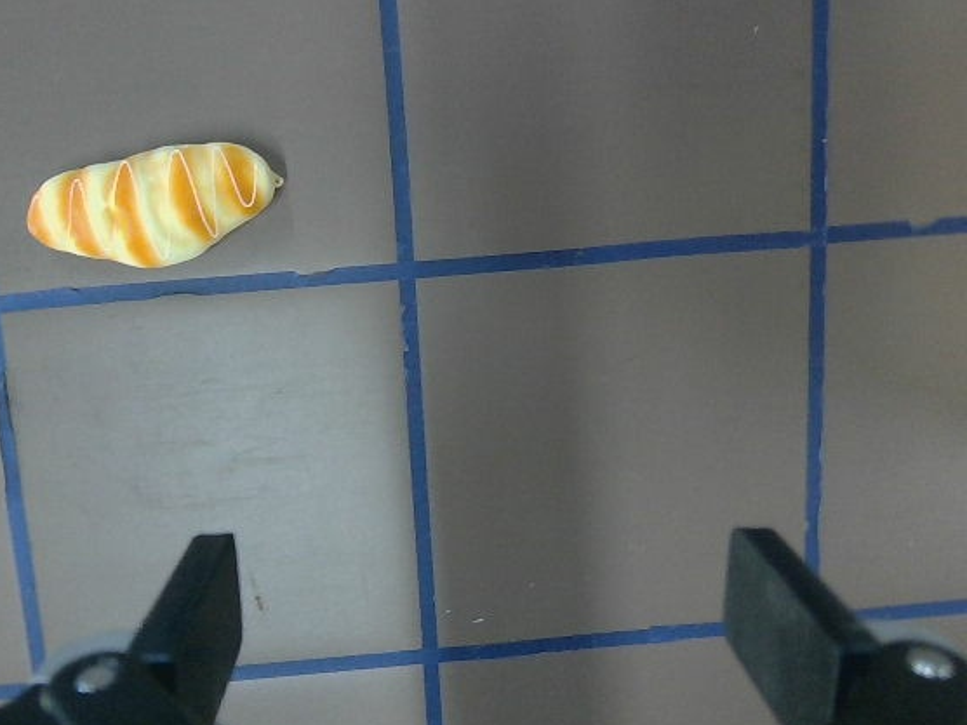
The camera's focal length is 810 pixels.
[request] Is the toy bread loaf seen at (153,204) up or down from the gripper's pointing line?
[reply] Go up.
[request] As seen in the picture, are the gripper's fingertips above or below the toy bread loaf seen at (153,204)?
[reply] The gripper's fingertips appear below the toy bread loaf seen at (153,204) in the picture.
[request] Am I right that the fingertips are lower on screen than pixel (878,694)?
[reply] No.
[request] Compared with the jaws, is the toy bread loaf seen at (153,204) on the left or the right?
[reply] That's left.
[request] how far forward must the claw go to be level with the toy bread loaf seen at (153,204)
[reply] Something like 276 millimeters.
